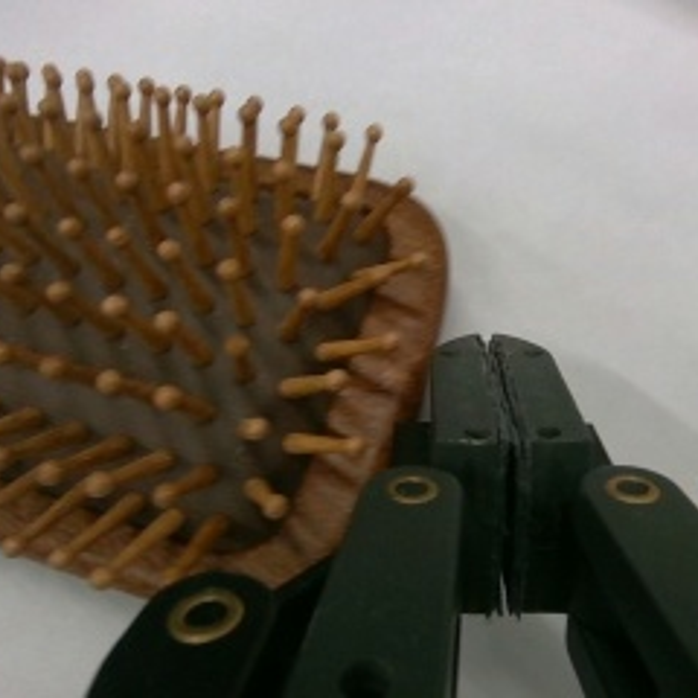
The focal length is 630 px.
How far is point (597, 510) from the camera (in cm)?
6.4
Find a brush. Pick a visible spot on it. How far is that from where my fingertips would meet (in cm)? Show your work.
Where the fingertips would meet: at (481, 385), depth ≈ 11.2 cm
Brush: at (33, 225), depth ≈ 9.5 cm
Forward = object depth - fingertip depth = 9.5 - 11.2 = -1.7 cm
Right of the fingertips ≈ -6.9 cm
Down from the fingertips ≈ -2.5 cm
Total distance = √(forward² + right² + down²) = √((-1.7)² + (-6.9)² + (-2.5)²) = 7.5 cm
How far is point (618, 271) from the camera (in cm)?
12.8
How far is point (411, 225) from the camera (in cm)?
10.1
